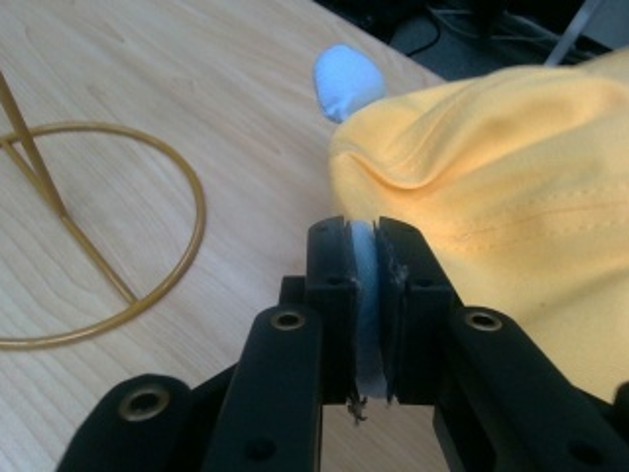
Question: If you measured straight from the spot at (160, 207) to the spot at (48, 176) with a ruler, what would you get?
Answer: 2.5 inches

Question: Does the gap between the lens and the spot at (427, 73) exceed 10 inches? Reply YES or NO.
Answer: YES

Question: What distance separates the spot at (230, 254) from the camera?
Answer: 10.1 inches

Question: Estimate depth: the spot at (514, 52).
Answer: 66.3 inches

